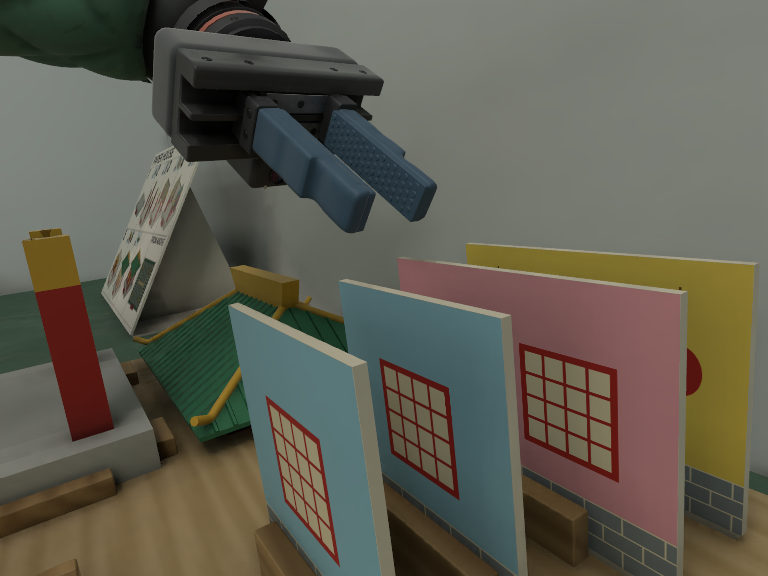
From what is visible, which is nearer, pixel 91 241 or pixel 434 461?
pixel 434 461

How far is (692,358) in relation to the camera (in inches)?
8.01

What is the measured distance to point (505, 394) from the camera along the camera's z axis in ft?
0.498

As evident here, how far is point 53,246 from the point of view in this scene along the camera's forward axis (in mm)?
279

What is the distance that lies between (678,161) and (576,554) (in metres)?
0.217

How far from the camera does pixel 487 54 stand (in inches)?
15.15

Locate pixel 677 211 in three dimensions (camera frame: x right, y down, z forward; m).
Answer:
(0.169, -0.044, 0.292)

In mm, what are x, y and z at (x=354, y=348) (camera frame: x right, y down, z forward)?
(-13, 27, 228)

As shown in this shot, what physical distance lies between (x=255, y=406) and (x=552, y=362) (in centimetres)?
11.8

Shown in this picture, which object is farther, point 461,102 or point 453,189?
point 453,189

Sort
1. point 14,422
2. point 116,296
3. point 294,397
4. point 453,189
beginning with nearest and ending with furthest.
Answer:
point 294,397 < point 14,422 < point 453,189 < point 116,296

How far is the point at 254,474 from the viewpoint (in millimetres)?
290

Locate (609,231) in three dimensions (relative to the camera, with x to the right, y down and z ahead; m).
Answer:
(0.147, -0.037, 0.330)

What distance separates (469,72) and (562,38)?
0.088m

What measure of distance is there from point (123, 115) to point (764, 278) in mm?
1370

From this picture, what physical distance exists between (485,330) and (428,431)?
0.059 metres

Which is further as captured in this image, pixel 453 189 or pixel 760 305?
pixel 453 189

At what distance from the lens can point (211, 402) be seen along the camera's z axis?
33.3cm

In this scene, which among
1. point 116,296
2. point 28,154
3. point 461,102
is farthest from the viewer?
point 28,154

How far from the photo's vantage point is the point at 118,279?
89.1 centimetres

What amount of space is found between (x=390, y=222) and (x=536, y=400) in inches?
13.87

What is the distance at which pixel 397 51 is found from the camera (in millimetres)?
472

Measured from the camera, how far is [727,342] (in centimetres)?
19.1
